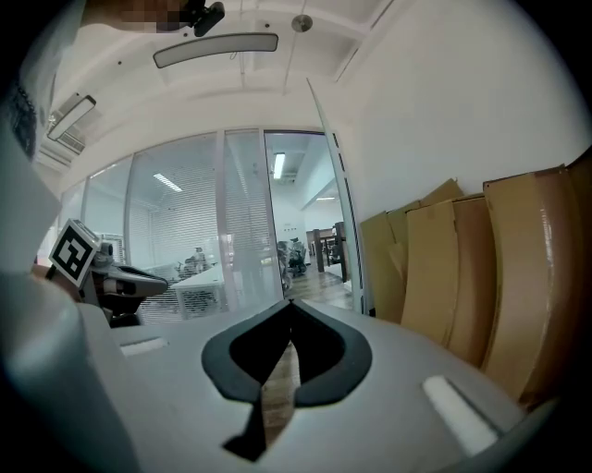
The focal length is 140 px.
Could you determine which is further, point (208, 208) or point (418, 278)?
point (208, 208)

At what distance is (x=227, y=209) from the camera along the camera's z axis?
1143 millimetres

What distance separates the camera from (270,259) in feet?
3.941

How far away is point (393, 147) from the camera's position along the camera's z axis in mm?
971

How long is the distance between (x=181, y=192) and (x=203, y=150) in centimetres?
47.4

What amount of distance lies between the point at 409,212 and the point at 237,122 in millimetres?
1772

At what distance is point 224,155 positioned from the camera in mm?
1163

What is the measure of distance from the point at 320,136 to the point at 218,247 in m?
1.682

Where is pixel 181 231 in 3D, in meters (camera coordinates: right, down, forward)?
(-0.989, -0.011, 1.031)

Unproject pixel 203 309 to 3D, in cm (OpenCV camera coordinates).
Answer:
(-80.8, 68.4, 102.7)

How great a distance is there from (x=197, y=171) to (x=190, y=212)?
39.4 cm

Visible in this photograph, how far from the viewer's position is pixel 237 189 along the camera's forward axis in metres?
1.175

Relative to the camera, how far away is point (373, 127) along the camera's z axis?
1154 millimetres

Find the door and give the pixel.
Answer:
(349,248)

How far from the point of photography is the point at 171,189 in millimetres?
1022

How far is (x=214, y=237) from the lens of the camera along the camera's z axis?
1.096 m

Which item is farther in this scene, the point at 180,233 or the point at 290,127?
the point at 290,127

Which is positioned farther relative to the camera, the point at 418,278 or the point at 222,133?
the point at 222,133
